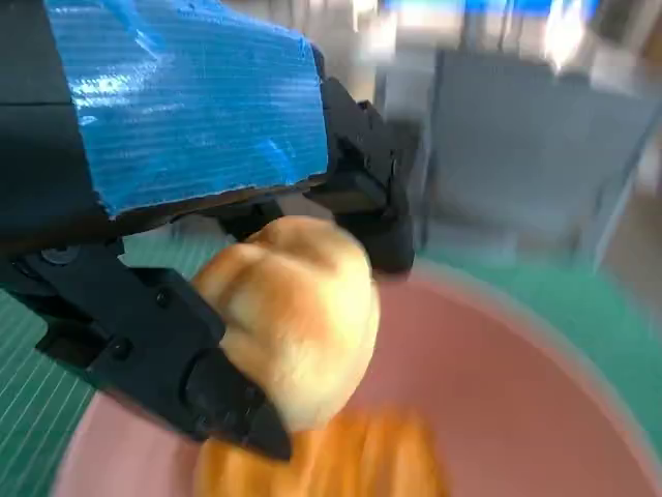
Q: So how far is the surface at x=578, y=224 from the surface at x=596, y=298?
A: 24.5 in.
Q: So how far is the surface at x=530, y=353 from the surface at x=433, y=386?
A: 2.2 in.
Q: So how far is the surface at x=154, y=448 from the surface at x=607, y=288?
A: 16.7 in.
Q: Depth estimate for the surface at x=530, y=353, please.
A: 7.5 in.
Q: What distance is the surface at x=607, y=288 from the camera at?
A: 15.7 in.
Q: At what distance from the camera does the surface at x=417, y=105 appear?
A: 36.2 in.
Q: the depth at the surface at x=433, y=386?
A: 8.8 in.
